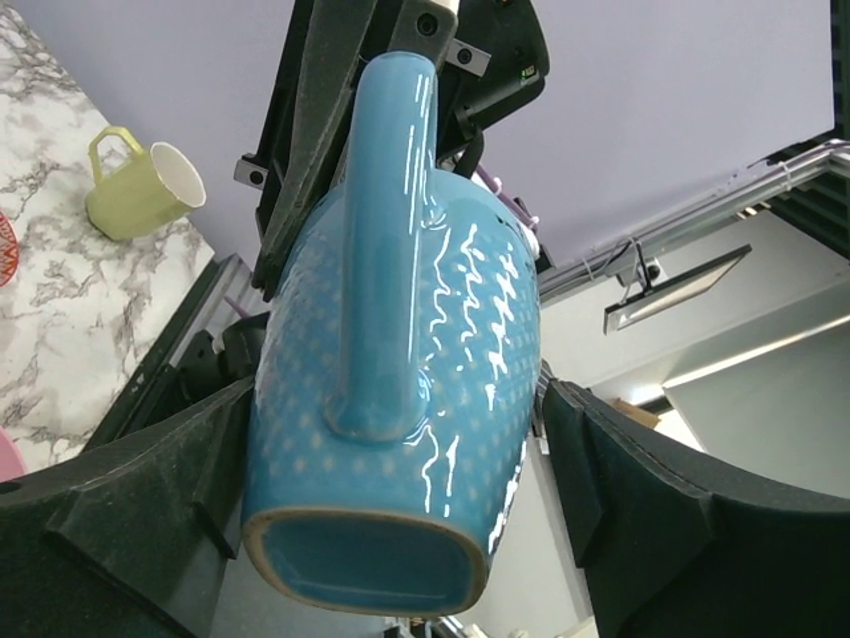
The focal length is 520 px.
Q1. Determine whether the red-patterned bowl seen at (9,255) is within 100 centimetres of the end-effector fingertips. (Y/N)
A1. Y.

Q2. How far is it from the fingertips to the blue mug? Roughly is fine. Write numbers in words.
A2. Five centimetres.

